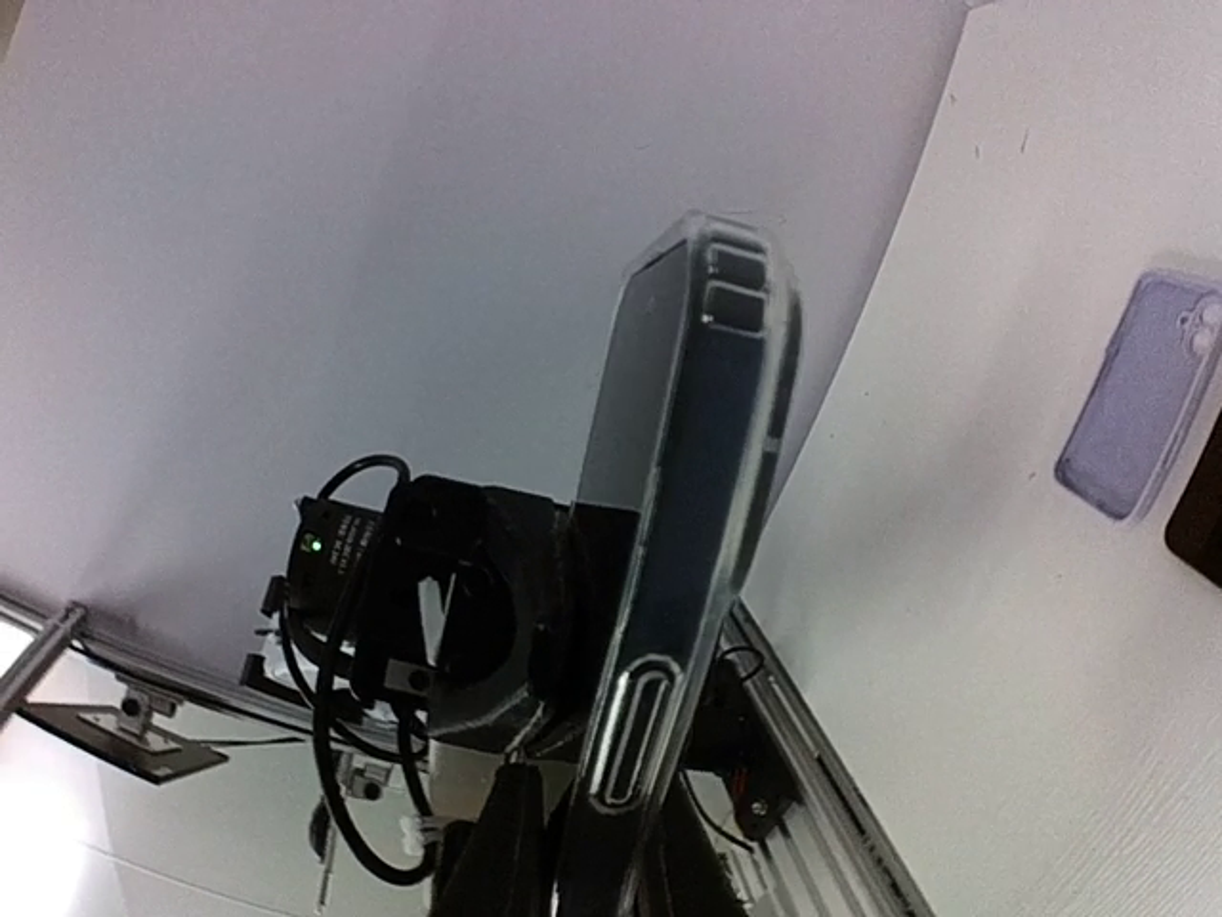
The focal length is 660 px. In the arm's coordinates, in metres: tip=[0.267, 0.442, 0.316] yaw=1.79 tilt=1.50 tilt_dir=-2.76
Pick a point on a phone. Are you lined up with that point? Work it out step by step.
Phone: at (1159, 358)
Spot straight below the gripper: right of the picture
Offset right in the picture ≈ 0.111 m (measured in the arm's xy plane; from this camera angle, the point appears left of the landing spot)
Offset up in the picture ≈ 0.211 m
Picture right, in the arm's axes = (cos(yaw), sin(yaw)) = (cos(1.79), sin(1.79)) = (-0.217, 0.976)
Picture up, in the arm's axes = (-sin(yaw), cos(yaw)) = (-0.976, -0.217)
Move = offset right × picture right + offset up × picture up = 0.111 × (-0.217, 0.976) + 0.211 × (-0.976, -0.217) = (-0.230, 0.063) m
Goal = tip + move = (0.267, 0.442) + (-0.230, 0.063) = (0.037, 0.505) m
Distance to move = √((-0.230)² + 0.063²) = 0.238 m
Lined up (within 0.02 m)? 0.238 ≥ 0.02, so no
